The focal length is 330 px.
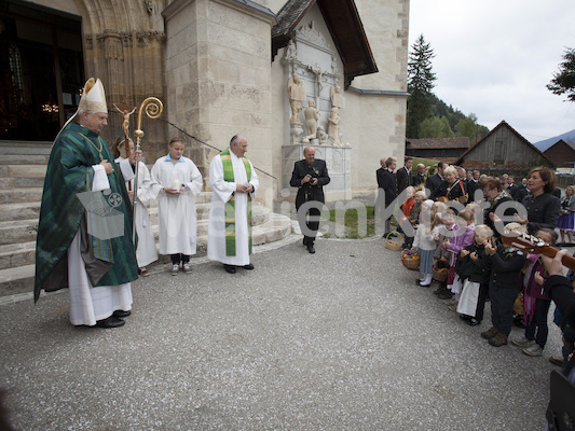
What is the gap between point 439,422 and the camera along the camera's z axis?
2.03 metres

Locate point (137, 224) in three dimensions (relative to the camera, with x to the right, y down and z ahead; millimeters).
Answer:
(-1942, 118, 4406)

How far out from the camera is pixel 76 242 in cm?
296

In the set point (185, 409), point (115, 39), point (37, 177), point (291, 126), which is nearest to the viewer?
point (185, 409)

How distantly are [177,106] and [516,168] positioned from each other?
114 feet

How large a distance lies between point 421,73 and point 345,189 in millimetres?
44324

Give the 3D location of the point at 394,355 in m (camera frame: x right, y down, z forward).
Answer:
(0.89, 1.16, 2.71)

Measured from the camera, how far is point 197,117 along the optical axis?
671 centimetres

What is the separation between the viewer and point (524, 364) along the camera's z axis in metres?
2.63

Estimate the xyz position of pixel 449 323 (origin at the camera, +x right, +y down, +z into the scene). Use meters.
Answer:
(1.63, 1.09, 3.27)

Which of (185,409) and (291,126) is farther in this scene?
(291,126)

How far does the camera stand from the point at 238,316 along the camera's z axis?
3.34 metres

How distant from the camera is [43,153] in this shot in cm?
687

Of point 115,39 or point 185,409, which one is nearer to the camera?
point 185,409

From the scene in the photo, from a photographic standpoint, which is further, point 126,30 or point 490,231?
point 126,30

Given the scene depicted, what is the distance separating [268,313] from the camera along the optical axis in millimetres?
3426

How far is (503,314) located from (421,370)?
999 millimetres

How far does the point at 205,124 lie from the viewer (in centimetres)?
667

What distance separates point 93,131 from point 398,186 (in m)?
6.39

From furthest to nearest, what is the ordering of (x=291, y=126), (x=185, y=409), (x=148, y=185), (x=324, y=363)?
(x=291, y=126), (x=148, y=185), (x=324, y=363), (x=185, y=409)

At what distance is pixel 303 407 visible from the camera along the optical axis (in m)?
2.15

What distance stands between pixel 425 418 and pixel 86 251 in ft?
9.66

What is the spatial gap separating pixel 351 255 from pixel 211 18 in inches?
205
